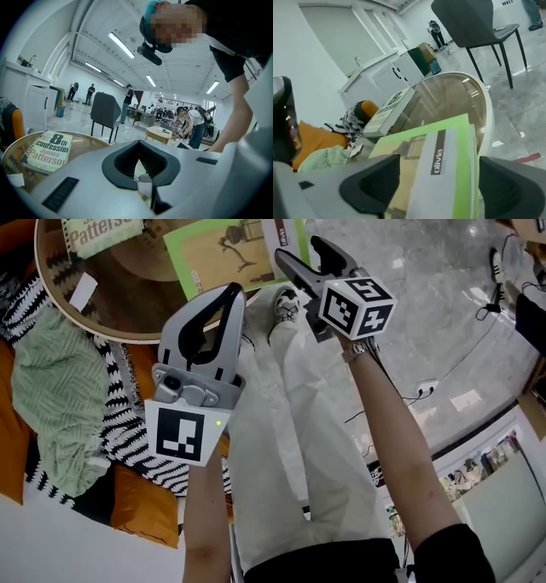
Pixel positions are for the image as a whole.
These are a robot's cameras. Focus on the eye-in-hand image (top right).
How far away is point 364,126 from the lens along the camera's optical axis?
769mm

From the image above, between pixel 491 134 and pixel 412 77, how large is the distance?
5.063ft

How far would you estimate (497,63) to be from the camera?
94.2 centimetres

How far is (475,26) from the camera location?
45.7 centimetres

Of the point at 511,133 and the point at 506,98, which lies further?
the point at 506,98

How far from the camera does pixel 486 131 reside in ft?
0.44

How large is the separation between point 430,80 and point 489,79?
31.78 inches

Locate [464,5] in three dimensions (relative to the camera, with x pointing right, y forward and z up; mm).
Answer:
(259, 385, 566)

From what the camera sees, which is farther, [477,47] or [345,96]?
[477,47]

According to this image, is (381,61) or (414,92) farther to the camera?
(381,61)

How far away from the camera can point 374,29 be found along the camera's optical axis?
240.3 centimetres

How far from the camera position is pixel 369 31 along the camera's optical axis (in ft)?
7.97

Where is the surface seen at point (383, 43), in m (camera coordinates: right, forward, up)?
(-0.727, 2.551, 1.658)

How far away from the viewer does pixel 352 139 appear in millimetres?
840

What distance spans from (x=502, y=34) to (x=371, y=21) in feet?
9.93

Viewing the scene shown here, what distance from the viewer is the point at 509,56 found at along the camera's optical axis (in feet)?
2.83

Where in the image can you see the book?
(440,175)

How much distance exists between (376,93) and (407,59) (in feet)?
2.17
